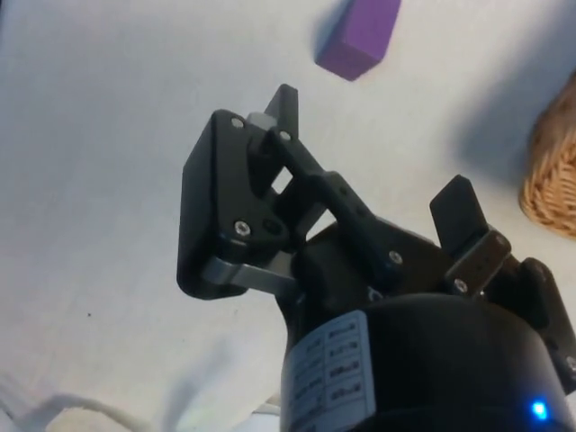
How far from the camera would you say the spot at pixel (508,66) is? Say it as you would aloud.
Thirty-six centimetres

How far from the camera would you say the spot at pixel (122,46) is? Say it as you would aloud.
Thirty-five centimetres

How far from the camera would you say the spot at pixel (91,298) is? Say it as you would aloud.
Forty-eight centimetres

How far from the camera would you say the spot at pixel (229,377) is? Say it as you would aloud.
Fifty-six centimetres

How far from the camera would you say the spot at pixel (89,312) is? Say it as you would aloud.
Forty-nine centimetres

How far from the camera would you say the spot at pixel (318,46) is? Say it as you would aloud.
Thirty-five centimetres

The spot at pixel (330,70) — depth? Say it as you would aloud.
Thirty-six centimetres

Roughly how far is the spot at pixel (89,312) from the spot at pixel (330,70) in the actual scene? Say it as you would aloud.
Thirty centimetres

